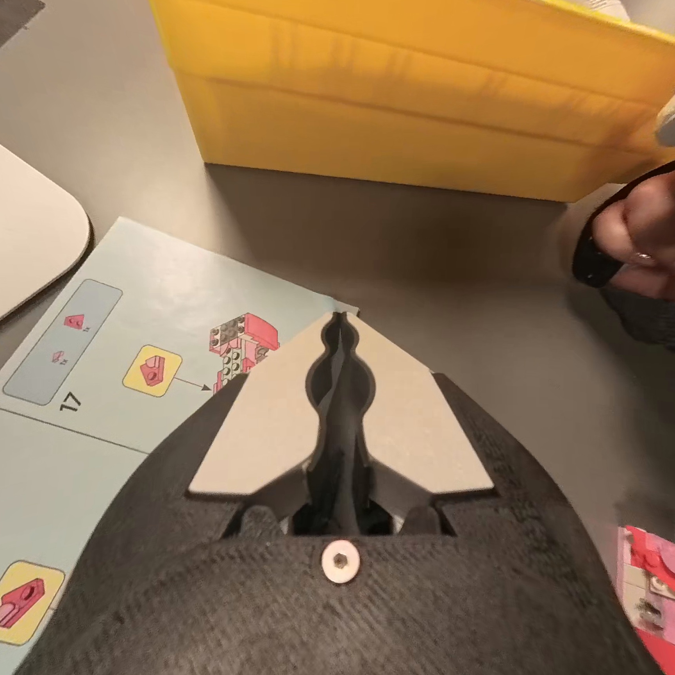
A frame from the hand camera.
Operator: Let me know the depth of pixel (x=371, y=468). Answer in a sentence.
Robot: Its depth is about 0.069m.
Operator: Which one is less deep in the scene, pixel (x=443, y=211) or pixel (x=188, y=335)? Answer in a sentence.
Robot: The nearer one is pixel (x=188, y=335).
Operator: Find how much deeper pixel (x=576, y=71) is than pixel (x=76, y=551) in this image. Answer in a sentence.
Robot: It's 0.031m deeper.
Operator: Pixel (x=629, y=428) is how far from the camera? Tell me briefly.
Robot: Roughly 0.182m from the viewpoint.
